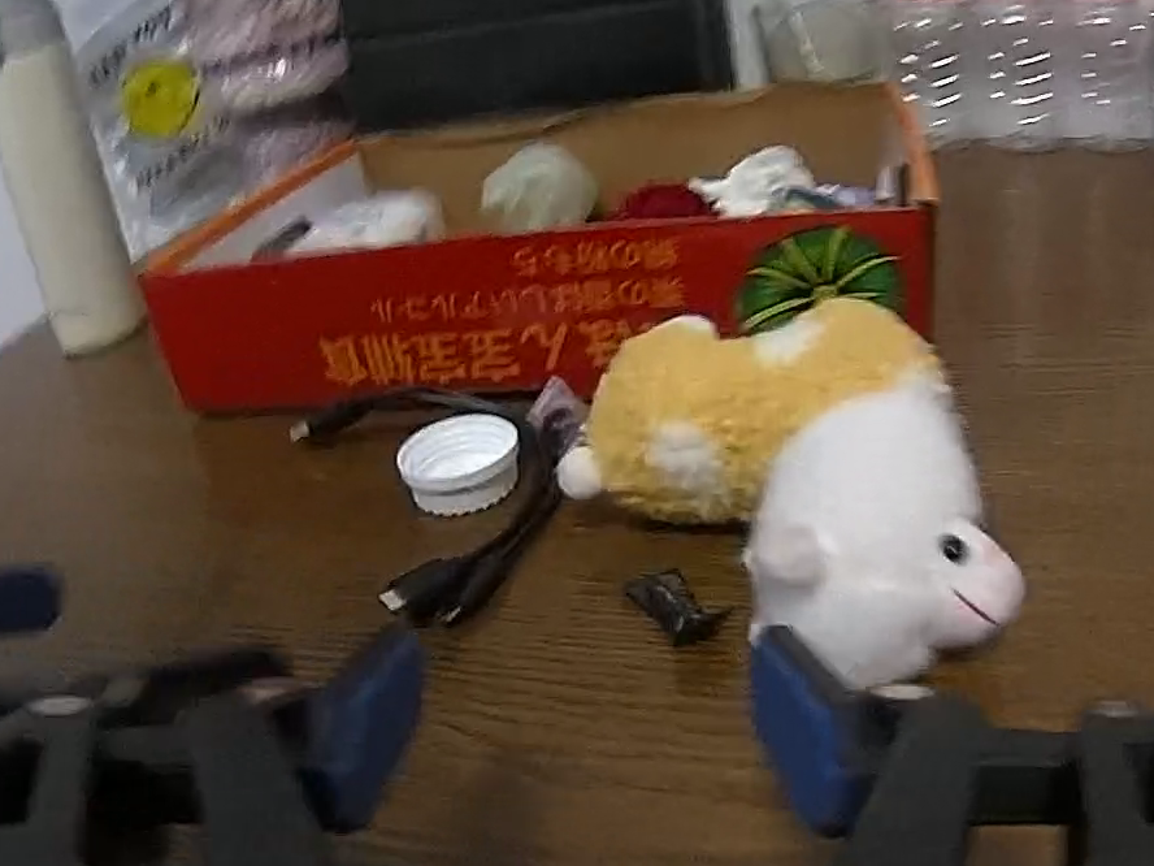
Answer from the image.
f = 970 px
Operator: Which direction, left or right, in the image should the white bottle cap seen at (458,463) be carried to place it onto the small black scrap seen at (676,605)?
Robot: right
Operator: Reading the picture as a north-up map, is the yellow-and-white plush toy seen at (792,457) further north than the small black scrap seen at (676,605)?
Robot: yes
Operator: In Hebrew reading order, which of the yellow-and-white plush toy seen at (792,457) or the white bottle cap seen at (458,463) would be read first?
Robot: the yellow-and-white plush toy
